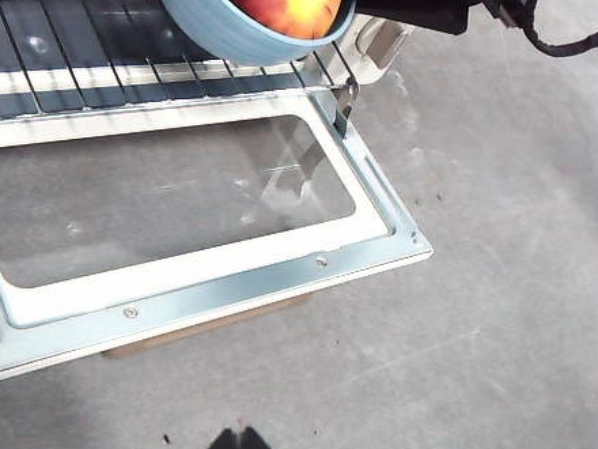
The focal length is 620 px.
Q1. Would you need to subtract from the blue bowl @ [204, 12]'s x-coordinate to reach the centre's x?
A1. no

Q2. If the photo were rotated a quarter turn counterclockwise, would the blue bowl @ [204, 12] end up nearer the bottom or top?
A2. bottom

